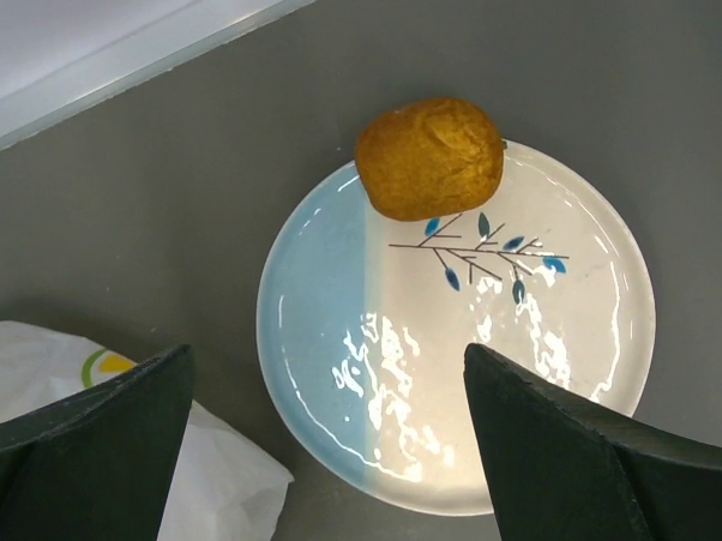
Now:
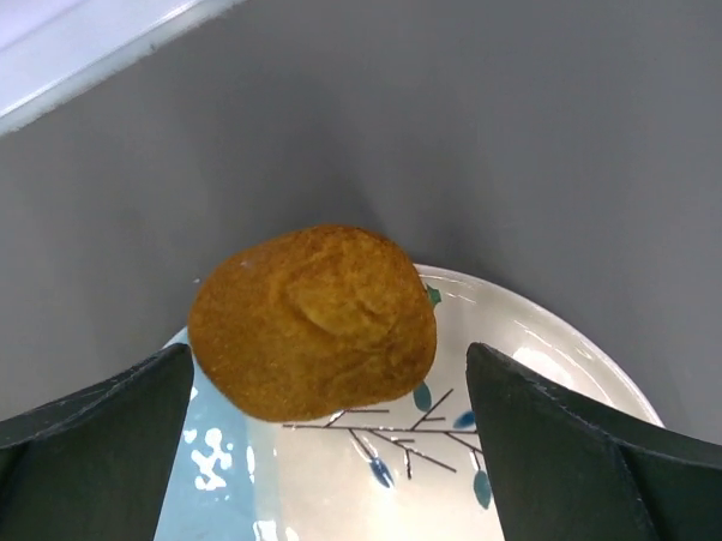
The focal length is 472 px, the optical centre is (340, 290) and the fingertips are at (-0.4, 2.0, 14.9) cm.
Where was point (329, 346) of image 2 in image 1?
[446, 154]
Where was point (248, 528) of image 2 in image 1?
[357, 316]
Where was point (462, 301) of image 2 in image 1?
[513, 163]
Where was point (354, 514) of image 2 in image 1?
[431, 308]
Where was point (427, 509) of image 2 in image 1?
[480, 305]
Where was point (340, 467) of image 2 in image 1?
[425, 274]
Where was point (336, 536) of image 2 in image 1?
[417, 324]
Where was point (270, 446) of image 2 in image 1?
[379, 259]
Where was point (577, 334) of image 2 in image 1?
[590, 187]
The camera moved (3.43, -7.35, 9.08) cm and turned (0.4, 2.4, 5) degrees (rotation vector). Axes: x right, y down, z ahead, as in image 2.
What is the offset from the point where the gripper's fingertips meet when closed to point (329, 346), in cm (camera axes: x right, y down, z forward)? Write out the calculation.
In image 1: (446, 154)
Lens distortion: small
Corrected for the turn = (446, 154) rotated by (-0.4, -2.4, -5) degrees = (413, 151)
Shift in y = 151 - 346 = -195 px
Pixels from centre = 151 - 290 = -139 px
Depth = (focal length * move down - pixels from centre * move ahead) / shift = (472 * (-7.35) - (-139) * 9.08) / (-195) = (-3469.2 - (-1262.12)) / (-195) = -2207.08 / (-195) = 11.3 cm
Right of the camera = (x - centre x) * depth / focal length = (329 - 340) * 11.3 / 472 = -0.3 cm
Down from the camera = (y - centre y) * depth / focal length = (346 - 290) * 11.3 / 472 = 1.3 cm
From the fingertips = (right, down, depth) - fingertips = (-0.3, 1.3, 11.3) - (-0.4, 2.0, 14.9) = (0.1, -0.7, -3.6) cm
If I closed now, would that point be between the fingertips? no
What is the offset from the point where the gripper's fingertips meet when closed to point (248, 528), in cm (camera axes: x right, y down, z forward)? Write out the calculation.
In image 1: (357, 316)
Lens distortion: small
Corrected for the turn = (357, 316) rotated by (-0.4, -2.4, -5) degrees = (340, 319)
Shift in y = 319 - 528 = -209 px
Pixels from centre = 319 - 290 = 29 px
Depth = (focal length * move down - pixels from centre * move ahead) / shift = (472 * (-7.35) - 29 * 9.08) / (-209) = (-3469.2 - 263.32) / (-209) = -3732.52 / (-209) = 17.9 cm
Right of the camera = (x - centre x) * depth / focal length = (248 - 340) * 17.9 / 472 = -3.5 cm
Down from the camera = (y - centre y) * depth / focal length = (528 - 290) * 17.9 / 472 = 9.0 cm
From the fingertips = (right, down, depth) - fingertips = (-3.5, 9.0, 17.9) - (-0.4, 2.0, 14.9) = (-3.1, 7.0, 3.0) cm
If I closed now, would that point be between the fingertips? no
